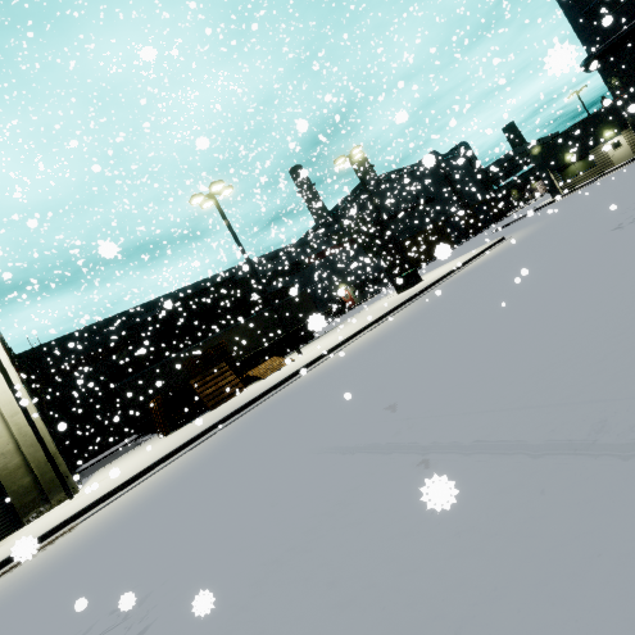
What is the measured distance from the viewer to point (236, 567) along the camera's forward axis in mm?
4207

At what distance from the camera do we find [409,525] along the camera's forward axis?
330 cm

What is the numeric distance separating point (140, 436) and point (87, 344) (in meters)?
11.5

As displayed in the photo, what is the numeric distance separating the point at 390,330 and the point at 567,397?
10955 millimetres

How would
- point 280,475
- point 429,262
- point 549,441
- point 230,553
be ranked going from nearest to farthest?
point 549,441 → point 230,553 → point 280,475 → point 429,262

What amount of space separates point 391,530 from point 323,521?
95 cm

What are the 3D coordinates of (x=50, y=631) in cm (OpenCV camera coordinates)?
(-326, 384, 530)

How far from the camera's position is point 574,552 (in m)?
2.28

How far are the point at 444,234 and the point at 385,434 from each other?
68.5 metres

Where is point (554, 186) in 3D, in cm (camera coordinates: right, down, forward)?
(2320, -1281, 3901)

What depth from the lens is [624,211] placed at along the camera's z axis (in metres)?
12.0

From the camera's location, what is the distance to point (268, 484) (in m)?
6.09

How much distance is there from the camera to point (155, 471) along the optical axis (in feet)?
41.4

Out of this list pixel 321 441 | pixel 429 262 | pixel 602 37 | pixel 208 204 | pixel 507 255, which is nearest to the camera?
pixel 321 441

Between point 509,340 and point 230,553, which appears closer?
point 230,553

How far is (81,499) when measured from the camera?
13909 millimetres

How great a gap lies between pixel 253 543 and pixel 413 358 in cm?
517

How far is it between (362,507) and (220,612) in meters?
1.48

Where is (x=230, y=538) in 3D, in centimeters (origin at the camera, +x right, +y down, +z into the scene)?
(-102, 259, 500)

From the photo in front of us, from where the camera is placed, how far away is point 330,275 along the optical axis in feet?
178

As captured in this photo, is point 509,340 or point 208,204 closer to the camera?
point 509,340

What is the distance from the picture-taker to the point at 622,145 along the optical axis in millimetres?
34000

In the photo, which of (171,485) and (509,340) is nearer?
(509,340)
